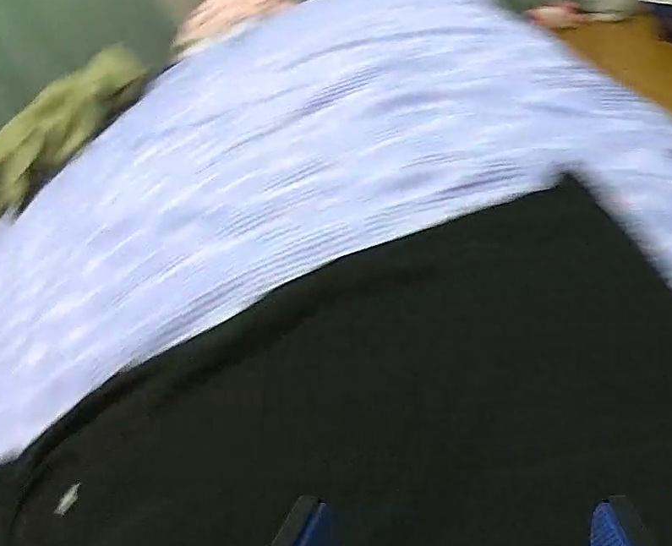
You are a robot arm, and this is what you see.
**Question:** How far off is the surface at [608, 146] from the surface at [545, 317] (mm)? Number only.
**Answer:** 193

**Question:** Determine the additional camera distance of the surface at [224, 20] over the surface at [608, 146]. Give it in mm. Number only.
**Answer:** 1208

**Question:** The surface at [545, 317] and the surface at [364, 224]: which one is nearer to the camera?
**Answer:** surface at [545, 317]

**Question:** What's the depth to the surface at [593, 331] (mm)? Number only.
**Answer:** 235

